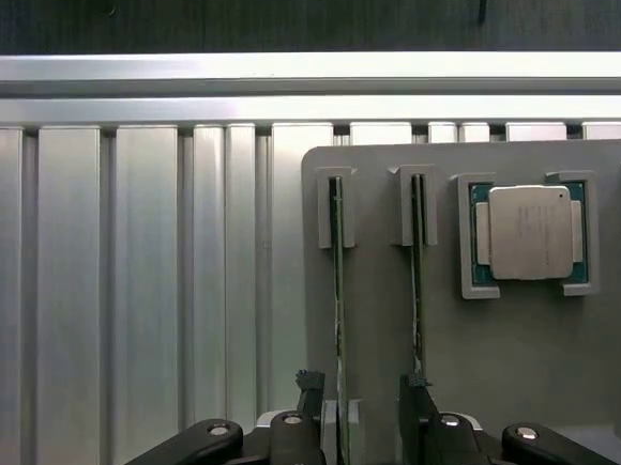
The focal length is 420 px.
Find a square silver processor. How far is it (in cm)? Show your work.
Pixel: (529, 217)
Edges: (527, 187), (531, 279)
Size in the image = sqrt((531 - 527)^2 + (279 - 187)^2) = 92 px
True size ≈ 4.3 cm
Depth = focal length * true size / size in the image = 420 * 4.3 / 92 = 19.6 cm
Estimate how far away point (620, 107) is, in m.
0.216
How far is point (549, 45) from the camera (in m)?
1.082
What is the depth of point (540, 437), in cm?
9.2
